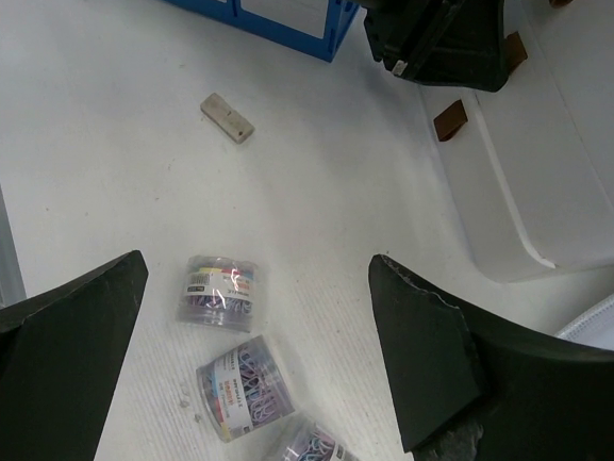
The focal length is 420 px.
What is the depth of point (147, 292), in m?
0.358
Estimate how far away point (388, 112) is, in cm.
40.4
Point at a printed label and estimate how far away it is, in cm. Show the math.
Position in the image: (232, 406)
Edge pixels: (222, 356), (238, 436)
Size in the image = sqrt((238 - 222)^2 + (436 - 356)^2) = 82 px
True size ≈ 5.3 cm
Depth = focal length * true size / size in the image = 420 * 5.3 / 82 = 27.1 cm
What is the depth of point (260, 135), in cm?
40.0
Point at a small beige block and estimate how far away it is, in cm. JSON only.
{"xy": [215, 108], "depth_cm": 39.8}
